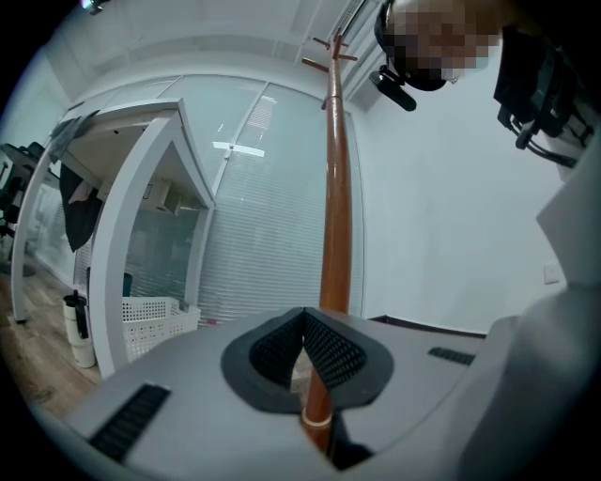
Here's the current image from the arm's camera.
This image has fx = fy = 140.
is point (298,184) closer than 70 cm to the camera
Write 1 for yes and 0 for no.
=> 0
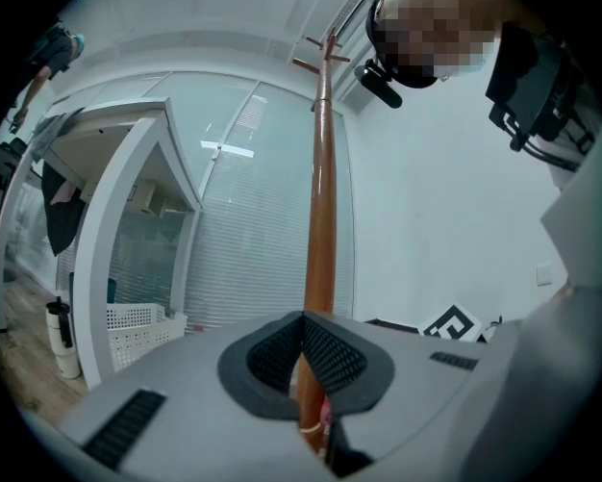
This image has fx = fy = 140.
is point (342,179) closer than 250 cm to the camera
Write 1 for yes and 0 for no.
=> 1
